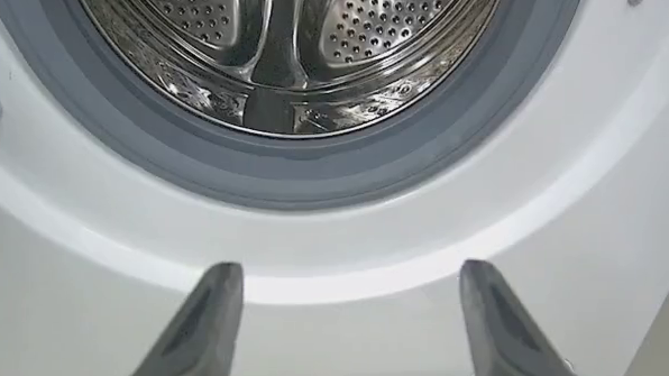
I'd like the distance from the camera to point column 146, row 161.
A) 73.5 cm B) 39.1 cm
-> B)
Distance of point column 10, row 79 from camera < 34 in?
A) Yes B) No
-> A)
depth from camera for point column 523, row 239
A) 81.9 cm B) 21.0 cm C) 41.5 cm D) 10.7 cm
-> C)
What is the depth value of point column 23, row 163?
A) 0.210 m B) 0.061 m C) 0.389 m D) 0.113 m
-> C)
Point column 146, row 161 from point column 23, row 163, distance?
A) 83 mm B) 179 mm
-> A)
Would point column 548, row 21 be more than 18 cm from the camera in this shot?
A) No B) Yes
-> B)
